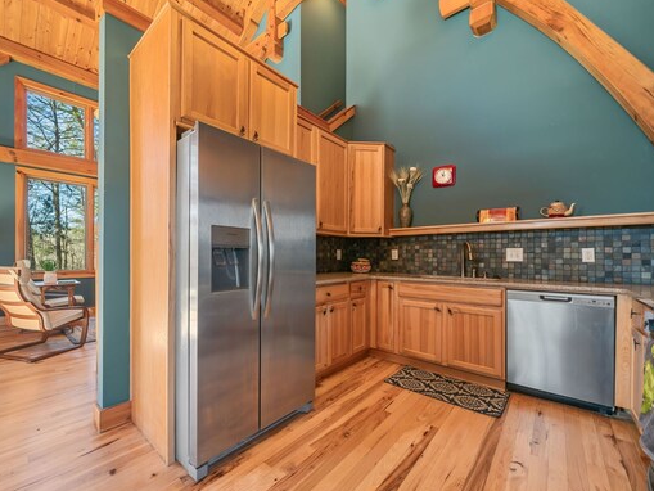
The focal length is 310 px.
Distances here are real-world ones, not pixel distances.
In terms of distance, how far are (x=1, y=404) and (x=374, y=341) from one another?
3126 millimetres

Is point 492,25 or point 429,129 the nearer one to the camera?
point 492,25

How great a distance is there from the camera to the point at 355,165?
11.8ft

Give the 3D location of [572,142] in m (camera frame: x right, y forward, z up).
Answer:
(2.12, 2.89, 0.89)

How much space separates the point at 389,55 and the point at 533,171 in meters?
2.27

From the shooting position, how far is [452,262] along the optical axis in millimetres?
3383

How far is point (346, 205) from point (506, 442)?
8.06ft

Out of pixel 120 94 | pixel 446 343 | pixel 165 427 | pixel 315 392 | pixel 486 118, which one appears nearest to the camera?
pixel 165 427

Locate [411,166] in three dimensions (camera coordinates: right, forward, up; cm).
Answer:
(98, 374, 92)

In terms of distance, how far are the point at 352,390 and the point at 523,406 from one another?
1239mm

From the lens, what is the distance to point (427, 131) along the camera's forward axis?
366 cm

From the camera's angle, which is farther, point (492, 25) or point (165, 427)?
point (492, 25)

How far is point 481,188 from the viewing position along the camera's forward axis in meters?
3.30

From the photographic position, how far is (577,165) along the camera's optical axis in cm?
287

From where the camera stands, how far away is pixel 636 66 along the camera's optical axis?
8.13ft

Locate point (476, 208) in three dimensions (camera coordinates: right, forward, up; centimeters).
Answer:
(152, 332, 37)

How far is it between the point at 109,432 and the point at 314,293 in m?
1.57

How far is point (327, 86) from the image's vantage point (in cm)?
465

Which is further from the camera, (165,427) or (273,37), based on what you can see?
(273,37)

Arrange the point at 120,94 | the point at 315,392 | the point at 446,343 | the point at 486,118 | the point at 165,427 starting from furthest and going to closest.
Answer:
the point at 486,118
the point at 446,343
the point at 315,392
the point at 120,94
the point at 165,427

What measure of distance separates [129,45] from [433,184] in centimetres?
304

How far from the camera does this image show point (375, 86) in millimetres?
4124

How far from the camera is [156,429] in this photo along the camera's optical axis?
1619 millimetres
